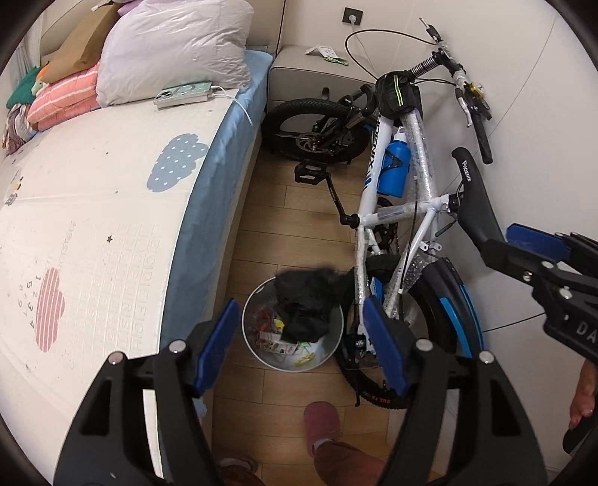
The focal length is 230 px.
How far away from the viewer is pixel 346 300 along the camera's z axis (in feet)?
2.109

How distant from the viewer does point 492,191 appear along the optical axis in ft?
1.156

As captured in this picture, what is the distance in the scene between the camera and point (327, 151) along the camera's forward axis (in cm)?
90.1

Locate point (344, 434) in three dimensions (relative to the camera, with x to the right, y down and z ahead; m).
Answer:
(0.150, 0.648, 0.564)

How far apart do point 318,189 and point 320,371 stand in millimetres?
729

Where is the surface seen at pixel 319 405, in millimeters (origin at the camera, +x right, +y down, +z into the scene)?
(62, 521, 600)

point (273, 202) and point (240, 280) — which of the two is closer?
point (240, 280)

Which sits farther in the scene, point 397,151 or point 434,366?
point 397,151

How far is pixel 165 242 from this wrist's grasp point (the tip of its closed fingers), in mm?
245

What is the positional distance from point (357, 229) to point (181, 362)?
597 millimetres

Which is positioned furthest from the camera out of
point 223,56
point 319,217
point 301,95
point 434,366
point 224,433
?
point 319,217

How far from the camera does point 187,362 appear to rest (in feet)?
0.226

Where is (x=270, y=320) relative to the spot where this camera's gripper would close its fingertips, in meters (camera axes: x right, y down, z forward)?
(-0.091, 0.203, 0.540)

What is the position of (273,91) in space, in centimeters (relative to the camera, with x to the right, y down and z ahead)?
(-10.4, -57.6, 72.9)

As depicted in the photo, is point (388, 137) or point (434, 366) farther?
point (388, 137)

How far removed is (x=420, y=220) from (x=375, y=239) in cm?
18.7

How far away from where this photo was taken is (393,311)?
445mm

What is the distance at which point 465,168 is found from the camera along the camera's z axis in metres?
0.338

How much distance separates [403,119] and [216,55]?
0.499m

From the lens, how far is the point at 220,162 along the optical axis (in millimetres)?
410

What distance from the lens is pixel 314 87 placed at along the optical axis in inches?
27.83

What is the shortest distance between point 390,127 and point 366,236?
1.028 feet

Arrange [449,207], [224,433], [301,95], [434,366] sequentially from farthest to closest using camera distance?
[301,95], [224,433], [449,207], [434,366]

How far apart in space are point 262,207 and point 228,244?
13.74 inches

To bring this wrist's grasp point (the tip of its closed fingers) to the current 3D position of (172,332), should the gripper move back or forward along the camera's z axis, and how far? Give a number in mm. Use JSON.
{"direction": "forward", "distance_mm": 131}

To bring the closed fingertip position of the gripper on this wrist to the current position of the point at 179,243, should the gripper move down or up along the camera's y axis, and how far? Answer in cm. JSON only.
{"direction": "up", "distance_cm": 3.4}

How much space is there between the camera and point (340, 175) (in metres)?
1.041
